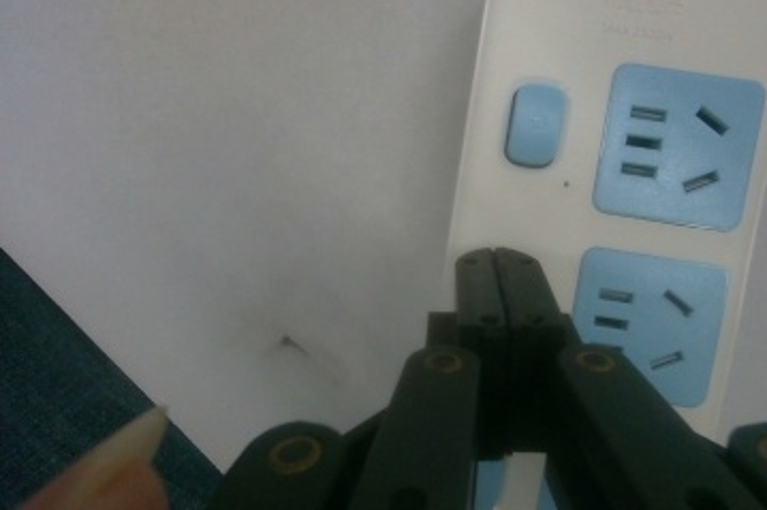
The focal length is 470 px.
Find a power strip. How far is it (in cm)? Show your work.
Pixel: (627, 103)
Edge pixels: (462, 160), (758, 218)
Size in pixels = √((758 − 462)² + (218 − 160)²) = 302 px
True size ≈ 7.0 cm
Depth = focal length × true size ÷ size in pixels = 470 × 7.0 ÷ 302 = 10.9 cm
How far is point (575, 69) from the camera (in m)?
0.11
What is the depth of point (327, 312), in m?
0.14
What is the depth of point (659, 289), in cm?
10.8
